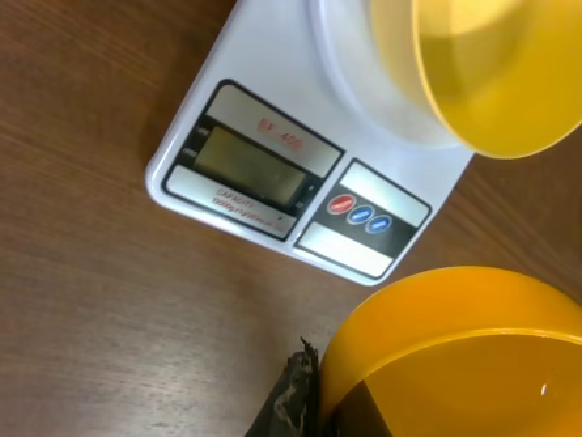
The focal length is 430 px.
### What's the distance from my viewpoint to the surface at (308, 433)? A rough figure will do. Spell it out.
Six centimetres.

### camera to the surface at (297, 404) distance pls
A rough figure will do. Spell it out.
Seven centimetres.

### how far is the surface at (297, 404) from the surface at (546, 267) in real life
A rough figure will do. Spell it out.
Thirty-seven centimetres.

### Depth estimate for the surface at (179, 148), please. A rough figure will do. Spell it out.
Eighteen centimetres.

